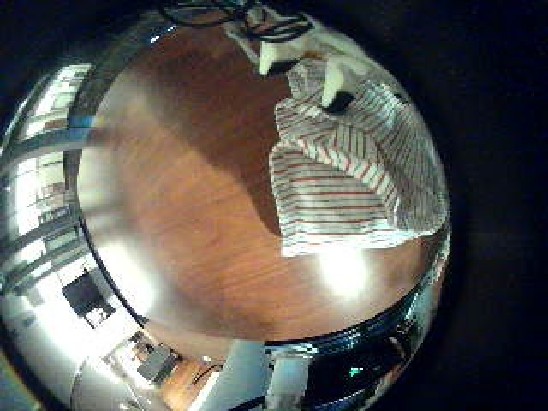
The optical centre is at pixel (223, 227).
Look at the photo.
Quick one: depth of the surface at [216, 189]? (Unit: metres)
0.111m.

The surface at [127, 235] or the surface at [189, 178]: which one is farther away from the camera?
The surface at [127, 235].

How far apart are the surface at [163, 321] and the surface at [262, 250] in real space, point to point? (Unit: metres)
0.364m.

Has the surface at [262, 250] got more than 0.2m of space between it and the camera? Reply YES or NO.
NO.

